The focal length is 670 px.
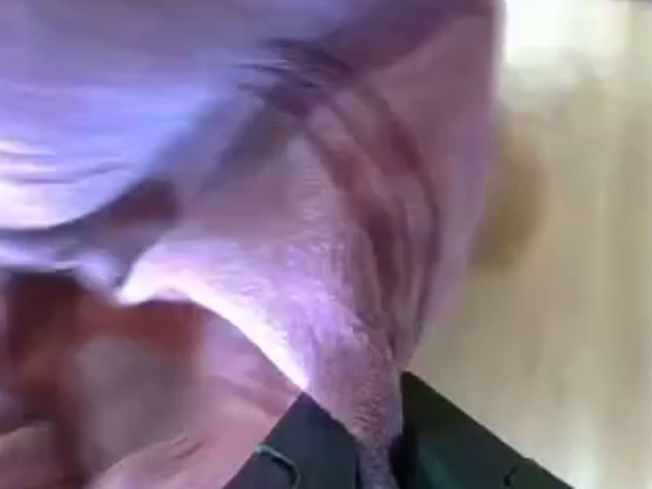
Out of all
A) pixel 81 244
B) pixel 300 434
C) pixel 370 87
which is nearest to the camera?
pixel 300 434

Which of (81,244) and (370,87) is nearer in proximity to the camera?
(370,87)

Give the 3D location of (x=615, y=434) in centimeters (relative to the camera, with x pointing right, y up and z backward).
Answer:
(6.4, -4.2, -14.5)

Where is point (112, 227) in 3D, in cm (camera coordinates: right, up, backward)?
(-5.2, 0.4, -16.2)

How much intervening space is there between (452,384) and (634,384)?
39 millimetres

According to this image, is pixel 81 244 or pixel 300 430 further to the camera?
pixel 81 244

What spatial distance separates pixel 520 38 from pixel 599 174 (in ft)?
0.11

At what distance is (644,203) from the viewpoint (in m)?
0.14

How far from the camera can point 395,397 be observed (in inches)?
3.66

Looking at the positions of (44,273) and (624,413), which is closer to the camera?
(624,413)

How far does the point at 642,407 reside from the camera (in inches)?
5.66

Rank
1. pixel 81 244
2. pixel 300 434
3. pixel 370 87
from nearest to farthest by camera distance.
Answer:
pixel 300 434
pixel 370 87
pixel 81 244

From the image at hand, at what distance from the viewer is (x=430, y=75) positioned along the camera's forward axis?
0.457ft

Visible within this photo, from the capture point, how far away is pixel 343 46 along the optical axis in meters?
0.14

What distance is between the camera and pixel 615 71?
14.3 cm

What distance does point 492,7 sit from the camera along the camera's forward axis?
0.14 meters

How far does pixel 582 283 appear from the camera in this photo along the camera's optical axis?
0.480ft

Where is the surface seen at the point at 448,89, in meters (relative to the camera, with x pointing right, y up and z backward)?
(0.025, 0.032, -0.140)

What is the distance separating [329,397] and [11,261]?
0.12m

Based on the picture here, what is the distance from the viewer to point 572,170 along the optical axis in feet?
0.48

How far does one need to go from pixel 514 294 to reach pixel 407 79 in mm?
53

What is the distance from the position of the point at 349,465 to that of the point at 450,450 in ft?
0.04

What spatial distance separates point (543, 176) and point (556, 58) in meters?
0.03
